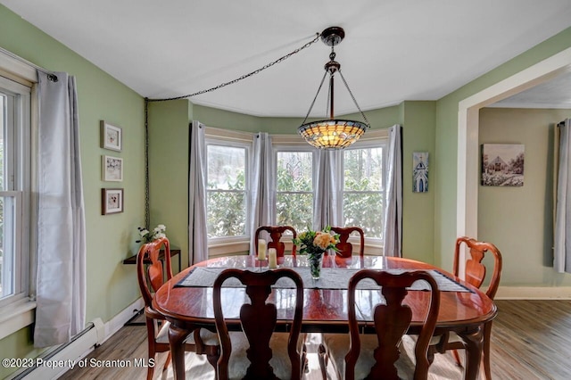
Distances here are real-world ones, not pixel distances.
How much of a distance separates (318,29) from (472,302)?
2.02 metres

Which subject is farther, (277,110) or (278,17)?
(277,110)

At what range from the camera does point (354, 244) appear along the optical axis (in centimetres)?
382

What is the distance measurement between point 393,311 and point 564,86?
3.41 m

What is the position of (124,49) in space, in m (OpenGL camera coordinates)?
(-1.31, 1.15, -2.13)

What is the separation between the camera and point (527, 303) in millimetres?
3172

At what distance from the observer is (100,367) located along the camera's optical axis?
206 centimetres

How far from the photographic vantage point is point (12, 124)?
175 centimetres

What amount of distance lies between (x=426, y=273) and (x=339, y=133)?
1056 millimetres

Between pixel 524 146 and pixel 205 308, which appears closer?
pixel 205 308

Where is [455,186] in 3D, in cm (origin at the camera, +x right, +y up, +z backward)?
(195, 4, -299)

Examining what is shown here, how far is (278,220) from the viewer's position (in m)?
3.99

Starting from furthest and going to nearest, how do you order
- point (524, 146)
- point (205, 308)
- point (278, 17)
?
point (524, 146), point (278, 17), point (205, 308)

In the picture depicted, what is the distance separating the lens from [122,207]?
109 inches

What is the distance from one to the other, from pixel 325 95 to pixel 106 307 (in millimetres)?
3216

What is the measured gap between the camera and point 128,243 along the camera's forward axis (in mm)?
2898

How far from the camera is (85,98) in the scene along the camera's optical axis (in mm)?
2273

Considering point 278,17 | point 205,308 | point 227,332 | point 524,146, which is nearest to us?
point 227,332

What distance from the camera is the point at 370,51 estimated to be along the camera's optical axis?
7.03 ft

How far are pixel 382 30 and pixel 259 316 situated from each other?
2.01 metres

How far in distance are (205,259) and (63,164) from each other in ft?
6.28

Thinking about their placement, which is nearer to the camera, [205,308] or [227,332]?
[227,332]

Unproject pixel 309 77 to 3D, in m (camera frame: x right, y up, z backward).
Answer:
(0.24, 1.14, -2.64)
